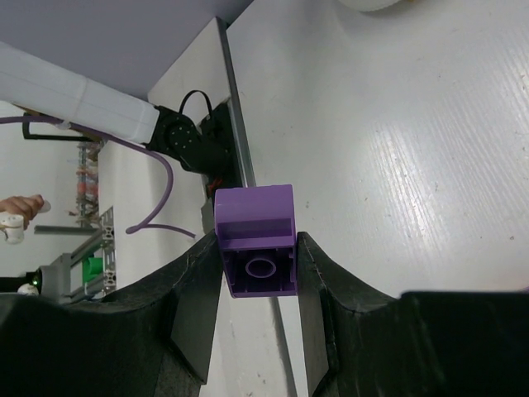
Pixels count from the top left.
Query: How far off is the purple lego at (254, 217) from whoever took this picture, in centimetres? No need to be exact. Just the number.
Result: 13
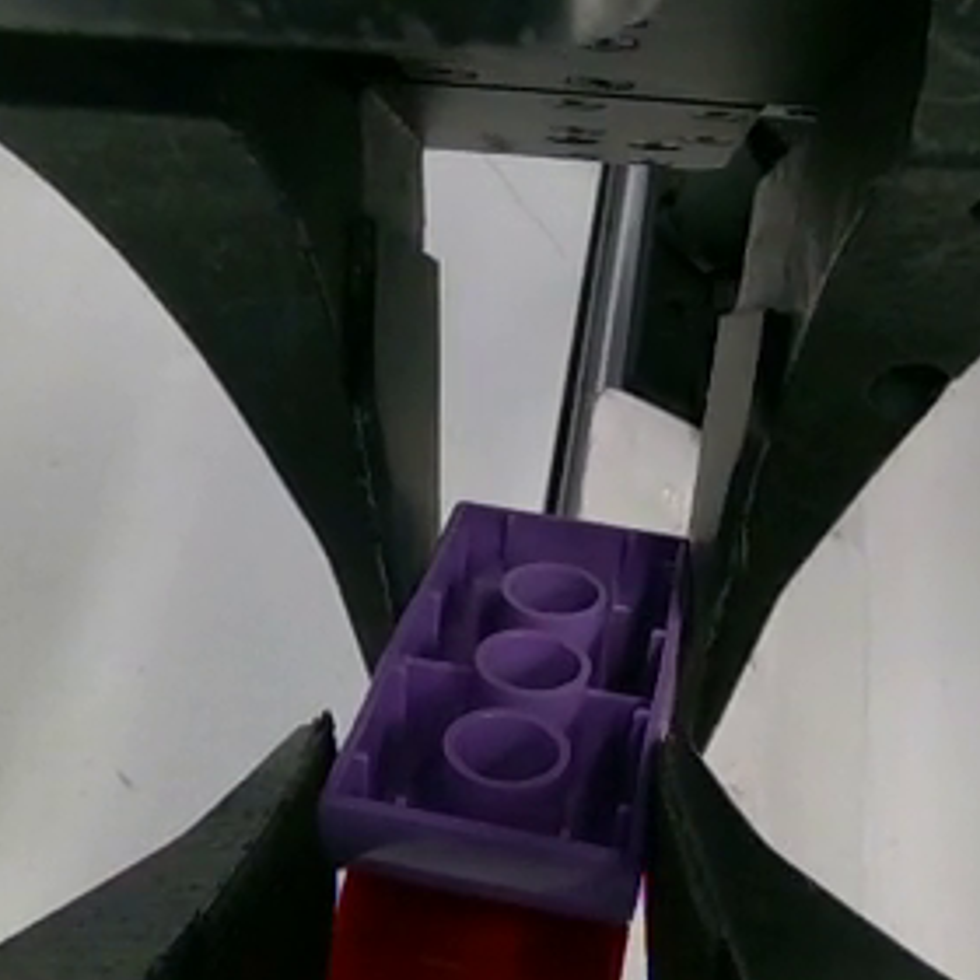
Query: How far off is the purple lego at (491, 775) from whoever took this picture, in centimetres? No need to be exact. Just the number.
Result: 14
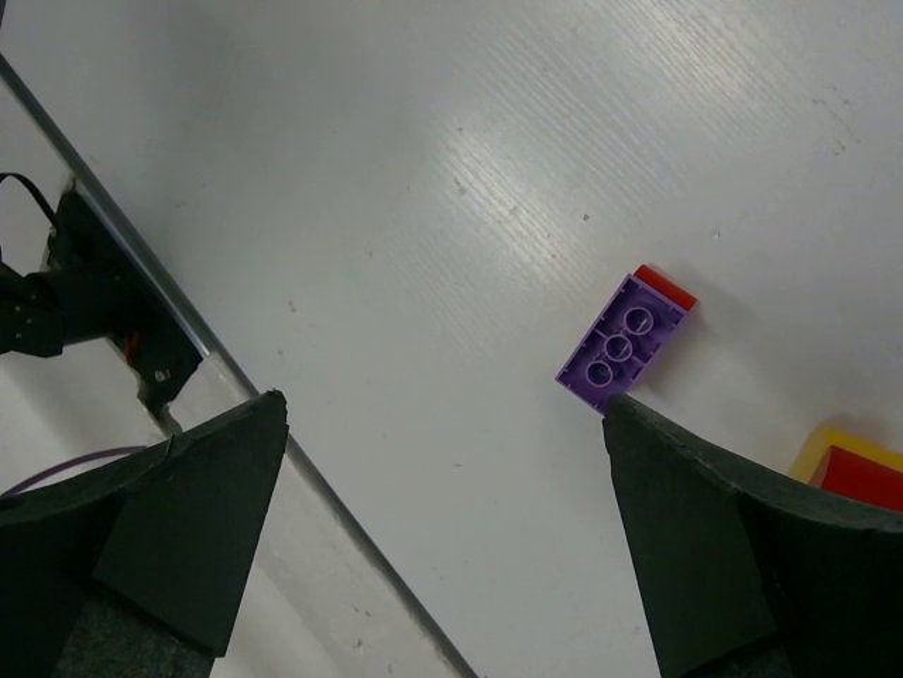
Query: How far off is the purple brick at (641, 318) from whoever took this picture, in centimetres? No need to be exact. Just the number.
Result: 25
